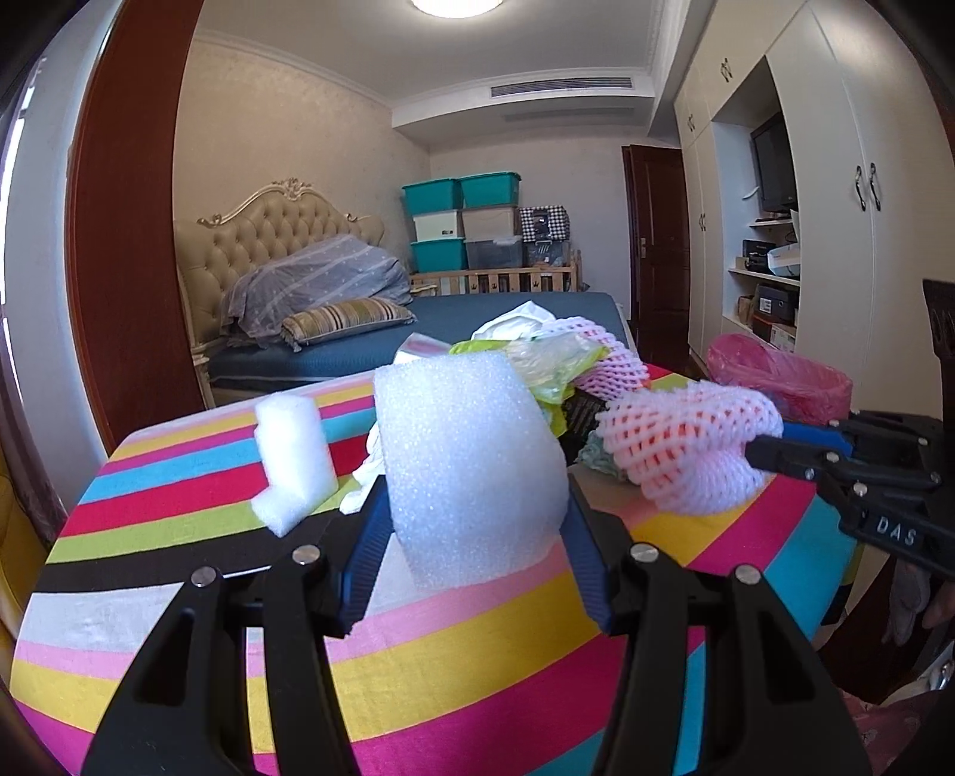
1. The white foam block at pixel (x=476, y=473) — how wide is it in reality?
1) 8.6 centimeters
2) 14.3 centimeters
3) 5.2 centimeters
3
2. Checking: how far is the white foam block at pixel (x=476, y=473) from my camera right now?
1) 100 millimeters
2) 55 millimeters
1
